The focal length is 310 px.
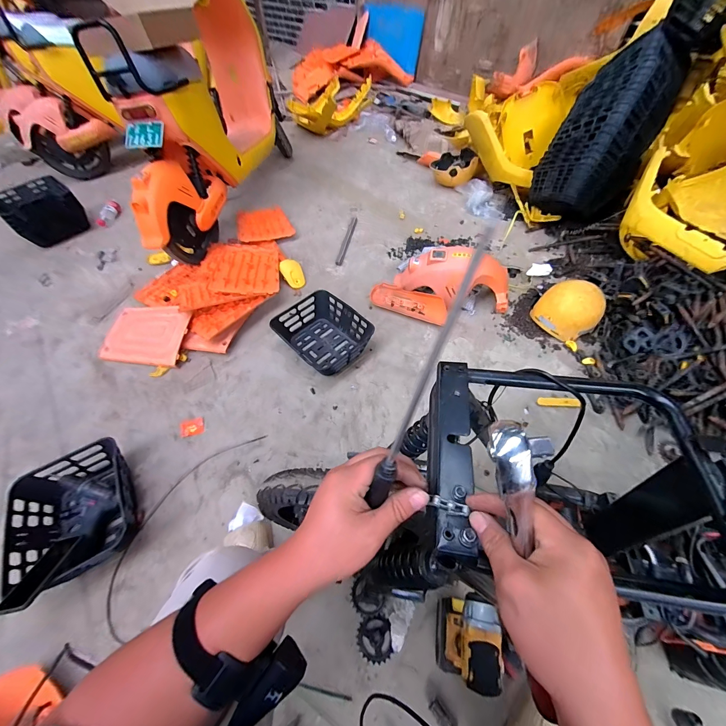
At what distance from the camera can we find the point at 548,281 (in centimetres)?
129.0

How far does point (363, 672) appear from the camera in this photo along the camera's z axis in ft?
2.17

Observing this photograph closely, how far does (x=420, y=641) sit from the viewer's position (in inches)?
26.98

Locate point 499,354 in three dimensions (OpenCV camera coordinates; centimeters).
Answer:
(48.8, -3.1, 112.4)

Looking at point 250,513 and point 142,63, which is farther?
point 142,63

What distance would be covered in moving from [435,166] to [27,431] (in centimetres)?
211.3

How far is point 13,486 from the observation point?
2.712 feet

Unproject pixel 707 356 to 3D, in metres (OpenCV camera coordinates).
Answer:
(1.010, -0.019, 0.920)

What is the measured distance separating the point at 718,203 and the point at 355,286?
130.6 centimetres

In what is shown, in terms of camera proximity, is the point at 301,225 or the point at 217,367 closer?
the point at 217,367

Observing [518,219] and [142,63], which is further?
[518,219]

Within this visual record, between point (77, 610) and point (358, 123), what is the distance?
2956mm

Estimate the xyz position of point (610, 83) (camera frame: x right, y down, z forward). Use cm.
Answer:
(96.8, -109.3, 122.7)

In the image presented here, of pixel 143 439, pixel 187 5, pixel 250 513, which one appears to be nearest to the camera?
pixel 250 513

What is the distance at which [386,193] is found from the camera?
5.810ft

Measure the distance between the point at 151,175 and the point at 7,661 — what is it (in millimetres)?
1545

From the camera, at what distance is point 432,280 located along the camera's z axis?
1183 millimetres

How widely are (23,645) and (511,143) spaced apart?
2419mm

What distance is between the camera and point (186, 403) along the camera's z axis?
106.2cm

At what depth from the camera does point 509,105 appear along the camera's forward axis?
146.0 centimetres

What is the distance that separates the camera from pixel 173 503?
2.883 ft

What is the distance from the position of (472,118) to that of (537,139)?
33.1 cm

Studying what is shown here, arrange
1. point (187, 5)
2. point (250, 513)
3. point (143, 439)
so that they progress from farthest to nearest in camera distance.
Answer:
point (187, 5)
point (143, 439)
point (250, 513)
